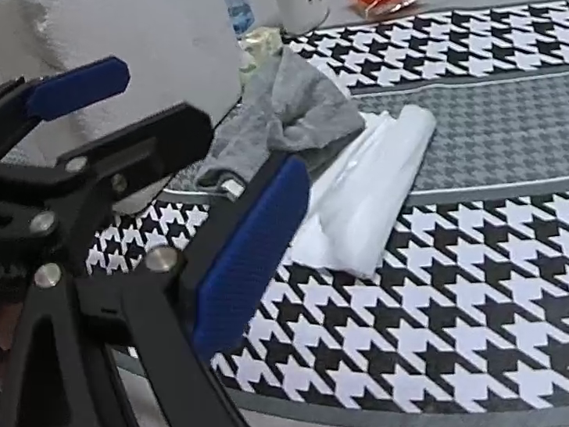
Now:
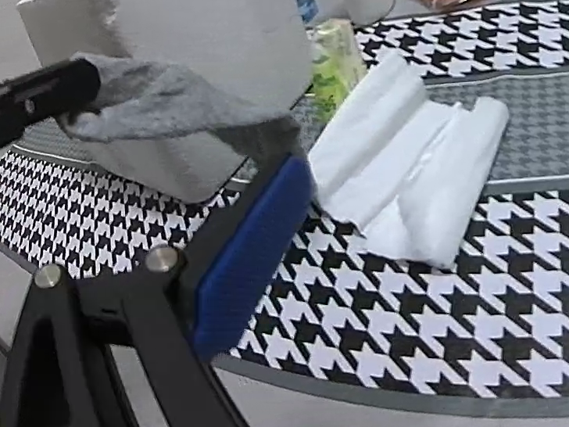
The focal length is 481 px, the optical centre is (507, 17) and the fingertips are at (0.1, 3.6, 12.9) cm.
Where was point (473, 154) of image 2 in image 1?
[397, 163]
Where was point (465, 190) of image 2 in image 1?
[387, 200]
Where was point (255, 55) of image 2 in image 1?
[185, 65]
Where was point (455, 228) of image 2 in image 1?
[376, 239]
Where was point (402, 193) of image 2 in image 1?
[326, 202]
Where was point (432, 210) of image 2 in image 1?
[354, 220]
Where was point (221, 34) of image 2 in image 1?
[151, 43]
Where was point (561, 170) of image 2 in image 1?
[487, 180]
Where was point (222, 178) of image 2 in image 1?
[153, 190]
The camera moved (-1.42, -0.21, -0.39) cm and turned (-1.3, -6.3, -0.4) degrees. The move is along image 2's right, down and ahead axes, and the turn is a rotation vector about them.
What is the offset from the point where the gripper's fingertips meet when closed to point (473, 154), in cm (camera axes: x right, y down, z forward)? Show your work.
Same point in image 1: (397, 163)
Lens distortion: too large to triangulate
Depth ≈ 26.0 cm
Right of the camera ≈ -1.9 cm
Down from the camera ≈ 7.6 cm
From the fingertips = (right, down, depth) - fingertips = (-1.9, 7.6, 26.0) - (0.1, 3.6, 12.9) = (-2.0, 4.0, 13.1) cm
Between the fingers? no
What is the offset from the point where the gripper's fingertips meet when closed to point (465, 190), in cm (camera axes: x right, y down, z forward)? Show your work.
Same point in image 1: (387, 200)
Lens distortion: too large to triangulate
Depth ≈ 24.0 cm
Right of the camera ≈ -2.2 cm
Down from the camera ≈ 9.1 cm
From the fingertips = (right, down, depth) - fingertips = (-2.2, 9.1, 24.0) - (0.1, 3.6, 12.9) = (-2.3, 5.5, 11.1) cm
Between the fingers? no
